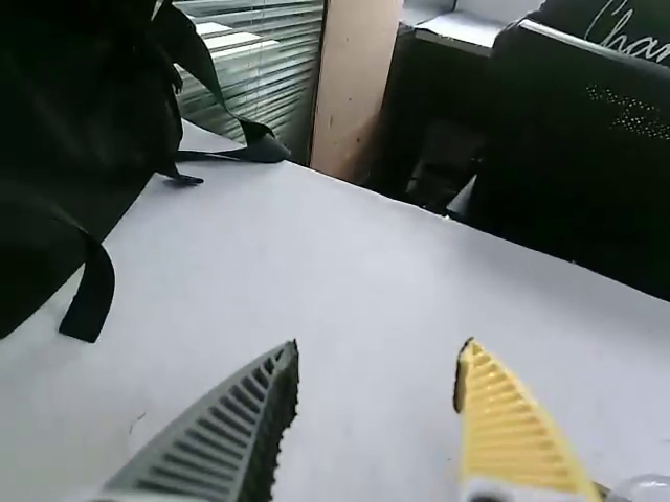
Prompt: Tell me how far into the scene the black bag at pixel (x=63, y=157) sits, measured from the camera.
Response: 13.5 in.

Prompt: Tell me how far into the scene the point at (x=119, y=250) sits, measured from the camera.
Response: 14.3 in.

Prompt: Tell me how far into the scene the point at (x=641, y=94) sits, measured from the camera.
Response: 15.8 in.

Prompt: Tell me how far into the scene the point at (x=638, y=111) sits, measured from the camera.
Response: 16.3 in.

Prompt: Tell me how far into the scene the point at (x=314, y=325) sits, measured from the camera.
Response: 13.2 in.

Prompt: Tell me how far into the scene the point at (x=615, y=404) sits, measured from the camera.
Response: 12.8 in.

